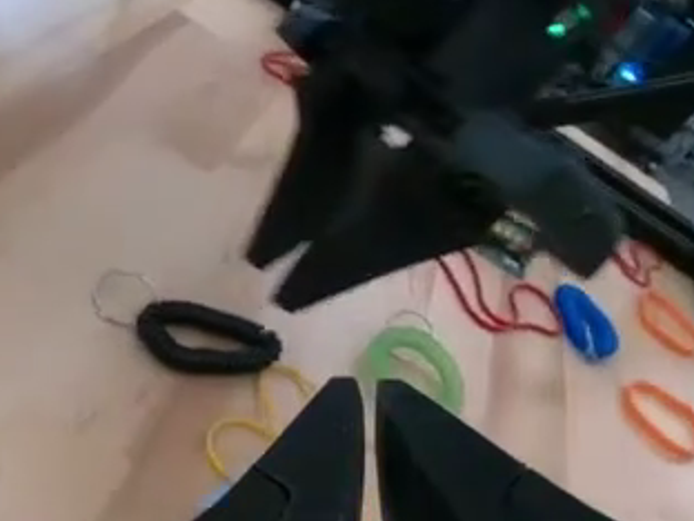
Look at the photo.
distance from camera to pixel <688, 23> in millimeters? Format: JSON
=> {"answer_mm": 3581}
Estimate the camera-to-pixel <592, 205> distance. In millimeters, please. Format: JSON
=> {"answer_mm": 203}
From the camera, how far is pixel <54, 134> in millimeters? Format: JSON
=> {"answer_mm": 336}
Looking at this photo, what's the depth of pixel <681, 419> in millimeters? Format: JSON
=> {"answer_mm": 455}
